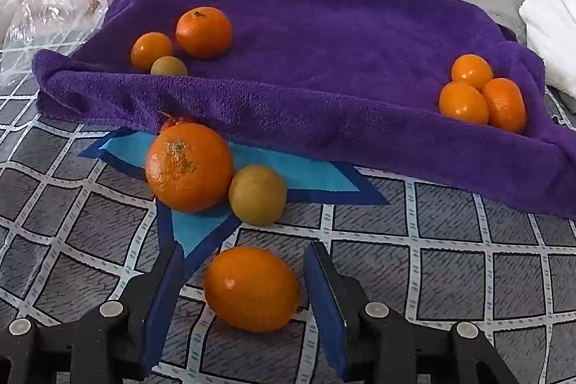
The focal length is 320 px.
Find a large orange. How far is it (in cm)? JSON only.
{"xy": [250, 288], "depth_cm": 10.4}
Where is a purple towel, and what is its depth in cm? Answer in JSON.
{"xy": [335, 66], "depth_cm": 21.1}
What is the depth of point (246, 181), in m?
0.135
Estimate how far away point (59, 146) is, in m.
0.194
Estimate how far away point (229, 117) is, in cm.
16.4
